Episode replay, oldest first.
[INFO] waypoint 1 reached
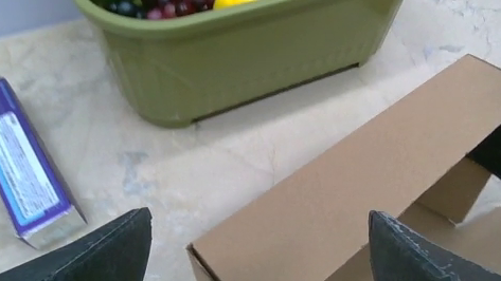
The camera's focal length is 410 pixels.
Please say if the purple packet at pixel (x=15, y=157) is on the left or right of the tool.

left

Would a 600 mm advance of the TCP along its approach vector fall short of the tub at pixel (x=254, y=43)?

nope

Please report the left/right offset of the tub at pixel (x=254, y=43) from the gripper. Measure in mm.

15 mm left

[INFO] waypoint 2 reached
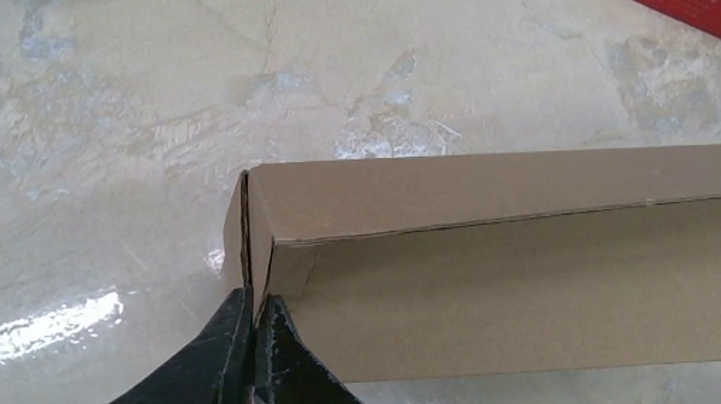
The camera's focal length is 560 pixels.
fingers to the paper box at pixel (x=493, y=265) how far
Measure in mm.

around 73 mm

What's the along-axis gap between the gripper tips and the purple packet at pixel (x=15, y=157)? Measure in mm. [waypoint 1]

around 171 mm

